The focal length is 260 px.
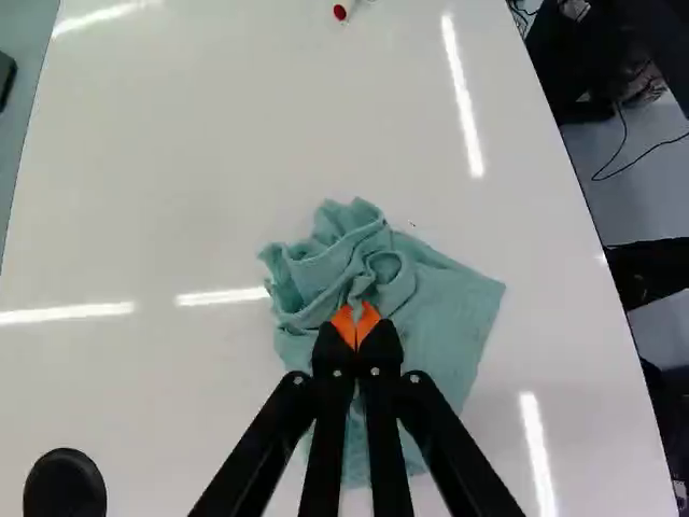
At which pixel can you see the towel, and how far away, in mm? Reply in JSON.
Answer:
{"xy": [444, 315], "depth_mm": 206}

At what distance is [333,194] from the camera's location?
9.78 inches

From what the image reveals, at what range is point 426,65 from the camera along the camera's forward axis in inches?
10.89

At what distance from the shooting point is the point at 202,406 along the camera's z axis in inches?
8.24

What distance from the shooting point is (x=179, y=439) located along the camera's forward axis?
0.669 ft

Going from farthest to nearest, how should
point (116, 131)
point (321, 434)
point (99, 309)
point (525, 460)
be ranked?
1. point (116, 131)
2. point (99, 309)
3. point (525, 460)
4. point (321, 434)

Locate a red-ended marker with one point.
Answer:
[340,12]

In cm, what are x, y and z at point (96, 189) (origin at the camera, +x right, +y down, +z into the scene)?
(-26.8, -8.3, 25.8)

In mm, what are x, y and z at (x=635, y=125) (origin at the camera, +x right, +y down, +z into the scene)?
(1257, -644, 1098)

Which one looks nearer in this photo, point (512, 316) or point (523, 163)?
point (512, 316)

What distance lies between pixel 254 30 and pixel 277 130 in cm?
14.7

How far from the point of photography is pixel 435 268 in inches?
8.48

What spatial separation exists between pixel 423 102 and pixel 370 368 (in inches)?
10.66

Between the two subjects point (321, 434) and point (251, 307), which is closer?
point (321, 434)

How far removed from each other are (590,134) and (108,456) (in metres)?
1.70

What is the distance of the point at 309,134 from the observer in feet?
0.86

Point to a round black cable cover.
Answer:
(64,485)

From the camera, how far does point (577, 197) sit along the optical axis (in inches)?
9.42

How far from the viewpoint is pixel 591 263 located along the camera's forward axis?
0.742 ft

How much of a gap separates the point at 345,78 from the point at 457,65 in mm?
123
